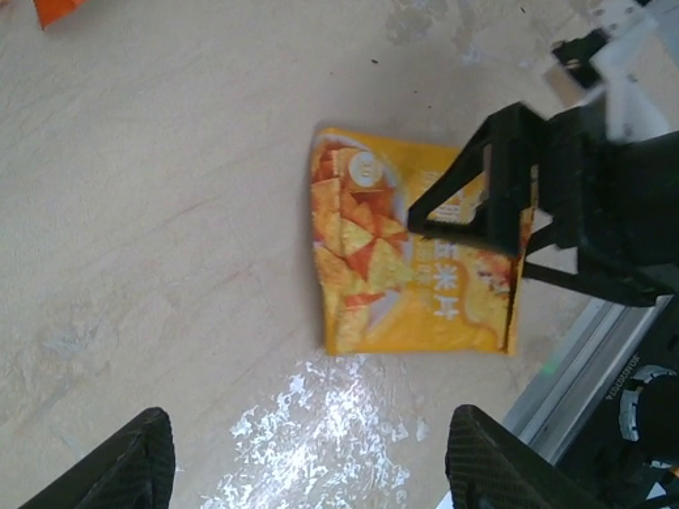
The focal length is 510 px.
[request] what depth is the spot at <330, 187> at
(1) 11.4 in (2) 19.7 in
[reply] (1)
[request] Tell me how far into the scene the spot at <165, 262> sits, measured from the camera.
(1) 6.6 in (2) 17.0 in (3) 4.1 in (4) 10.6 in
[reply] (4)
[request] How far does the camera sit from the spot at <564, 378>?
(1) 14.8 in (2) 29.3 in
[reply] (1)
